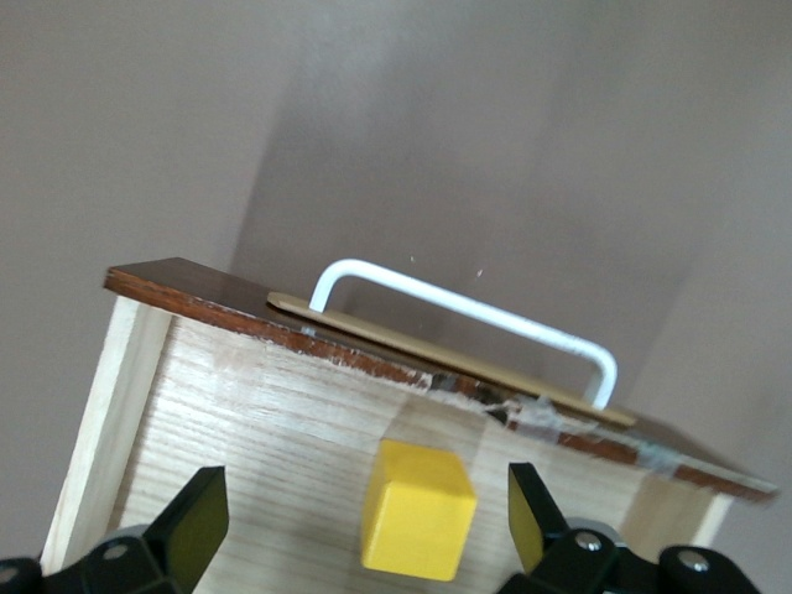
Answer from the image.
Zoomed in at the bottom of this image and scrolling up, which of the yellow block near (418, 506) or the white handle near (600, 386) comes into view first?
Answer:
the yellow block
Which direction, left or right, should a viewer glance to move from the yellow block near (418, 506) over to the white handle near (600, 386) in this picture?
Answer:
right
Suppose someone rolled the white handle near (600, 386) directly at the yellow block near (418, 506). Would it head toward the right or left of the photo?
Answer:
left
